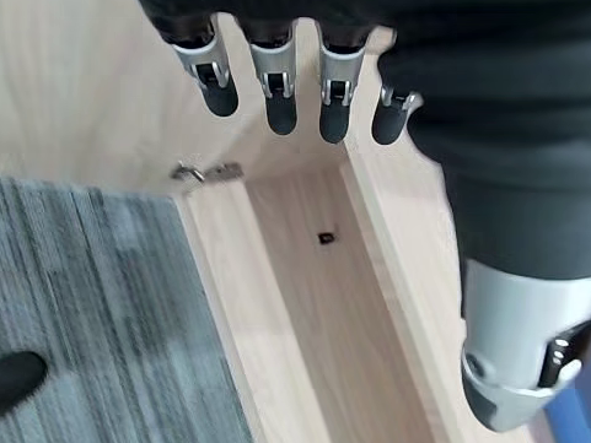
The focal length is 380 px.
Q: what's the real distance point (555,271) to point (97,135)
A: 0.487m
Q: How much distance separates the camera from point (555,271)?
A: 0.068m
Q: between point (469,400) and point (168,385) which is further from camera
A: Point (168,385)
